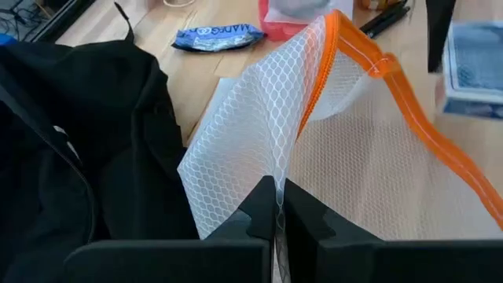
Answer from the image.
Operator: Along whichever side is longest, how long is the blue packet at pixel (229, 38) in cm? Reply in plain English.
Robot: I'd put the blue packet at pixel (229, 38) at 13.0 cm.
